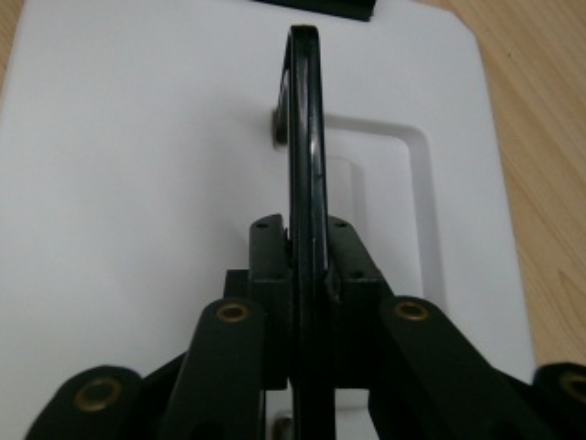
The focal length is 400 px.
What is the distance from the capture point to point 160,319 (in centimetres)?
11.3

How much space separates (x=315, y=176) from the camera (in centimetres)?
8.6

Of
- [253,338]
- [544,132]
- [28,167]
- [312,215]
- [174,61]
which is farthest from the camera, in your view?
[544,132]

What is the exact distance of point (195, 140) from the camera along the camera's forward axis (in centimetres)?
12.7

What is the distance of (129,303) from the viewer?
11.1 centimetres

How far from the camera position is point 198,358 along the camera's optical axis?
0.060 metres

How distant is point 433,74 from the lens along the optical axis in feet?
0.529

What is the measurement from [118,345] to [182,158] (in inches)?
2.33

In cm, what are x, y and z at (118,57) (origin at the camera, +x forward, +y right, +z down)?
(12.6, -5.7, -5.3)

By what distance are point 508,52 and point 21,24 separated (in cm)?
22.0

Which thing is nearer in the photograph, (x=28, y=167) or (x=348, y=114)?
(x=28, y=167)

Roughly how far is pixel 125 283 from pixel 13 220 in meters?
0.036

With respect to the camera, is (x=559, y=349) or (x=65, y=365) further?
(x=559, y=349)

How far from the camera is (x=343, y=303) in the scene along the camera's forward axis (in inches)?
3.05

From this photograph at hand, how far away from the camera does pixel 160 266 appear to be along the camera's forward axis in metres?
0.116

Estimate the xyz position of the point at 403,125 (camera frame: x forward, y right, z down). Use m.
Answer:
(0.152, 0.041, -0.035)

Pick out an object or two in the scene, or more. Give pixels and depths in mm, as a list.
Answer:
- black handle [308,138]: 87 mm

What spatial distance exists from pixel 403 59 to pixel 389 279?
86mm
